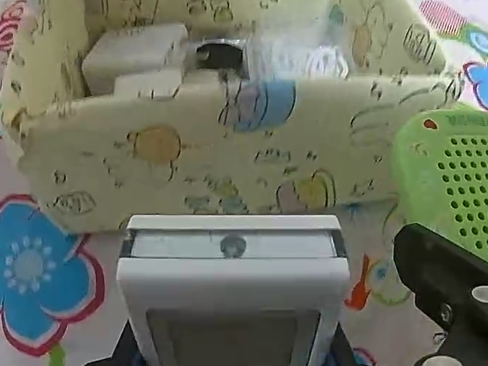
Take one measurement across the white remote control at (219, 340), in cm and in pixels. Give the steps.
Actual span ≈ 4.3 cm
Edges: (136, 340), (332, 340)
Span in pixels = 332 - 136 = 196 px
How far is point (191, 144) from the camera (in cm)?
17.1
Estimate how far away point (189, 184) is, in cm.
19.9
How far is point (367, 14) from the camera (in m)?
0.235
